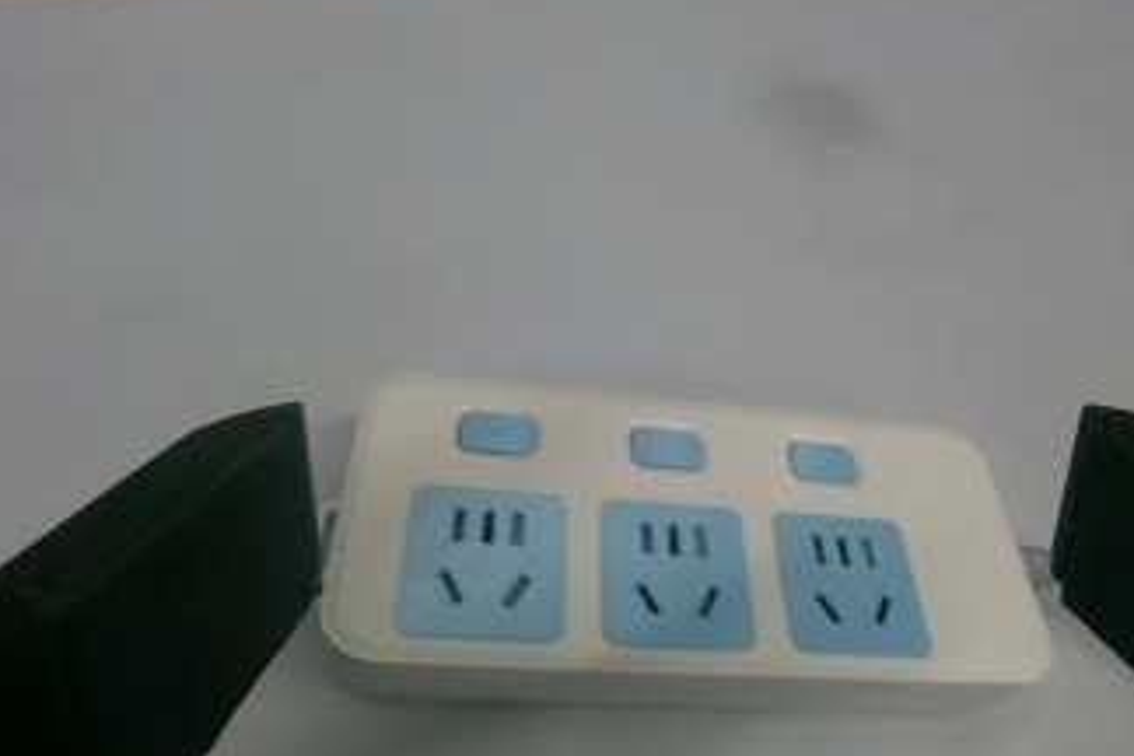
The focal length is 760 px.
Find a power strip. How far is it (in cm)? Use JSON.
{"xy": [670, 565], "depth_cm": 17.4}
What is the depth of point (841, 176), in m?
0.327
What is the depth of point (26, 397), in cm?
19.8
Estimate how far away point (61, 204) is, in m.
0.237
